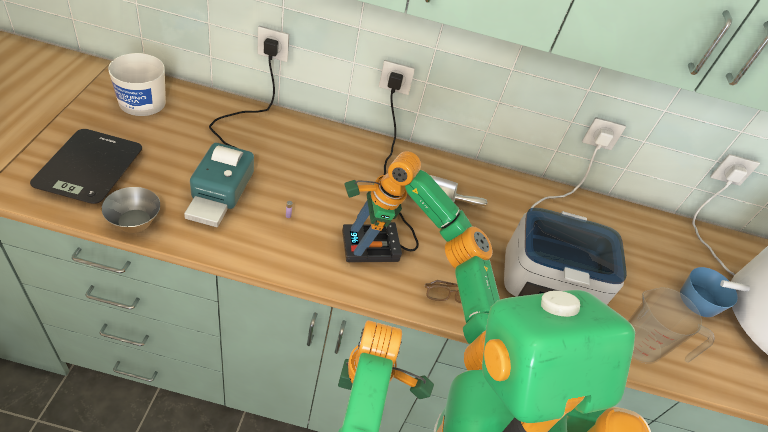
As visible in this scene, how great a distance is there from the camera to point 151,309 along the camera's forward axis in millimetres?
1467

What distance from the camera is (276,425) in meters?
1.911

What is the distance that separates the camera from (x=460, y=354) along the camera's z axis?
1332 mm

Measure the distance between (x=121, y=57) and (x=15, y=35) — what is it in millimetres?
420

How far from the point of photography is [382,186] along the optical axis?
111.3 centimetres

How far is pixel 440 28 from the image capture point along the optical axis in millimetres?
1386

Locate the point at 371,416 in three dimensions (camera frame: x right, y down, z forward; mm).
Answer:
(-15, 248, 699)

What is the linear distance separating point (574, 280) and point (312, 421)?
0.989m

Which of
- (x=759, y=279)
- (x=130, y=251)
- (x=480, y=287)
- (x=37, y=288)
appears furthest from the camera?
(x=37, y=288)

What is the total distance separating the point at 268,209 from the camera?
138.1 cm

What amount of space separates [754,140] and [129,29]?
5.523ft

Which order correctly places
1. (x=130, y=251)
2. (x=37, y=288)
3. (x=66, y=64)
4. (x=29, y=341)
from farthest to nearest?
(x=29, y=341)
(x=66, y=64)
(x=37, y=288)
(x=130, y=251)

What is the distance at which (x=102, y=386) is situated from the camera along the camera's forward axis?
1893 mm

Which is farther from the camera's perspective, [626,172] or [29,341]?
[29,341]

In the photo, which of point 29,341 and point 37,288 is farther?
point 29,341

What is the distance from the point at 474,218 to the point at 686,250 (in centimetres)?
60.3

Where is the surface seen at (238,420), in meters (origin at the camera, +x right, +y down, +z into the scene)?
(-0.489, 0.688, 1.899)

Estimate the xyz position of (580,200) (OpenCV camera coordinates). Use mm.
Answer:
(561, -44, 1613)

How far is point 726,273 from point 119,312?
1634mm

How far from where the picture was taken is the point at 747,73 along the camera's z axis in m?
0.994

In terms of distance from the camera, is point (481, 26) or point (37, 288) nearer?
point (481, 26)

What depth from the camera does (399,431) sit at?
1.716m

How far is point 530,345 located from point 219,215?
35.26 inches
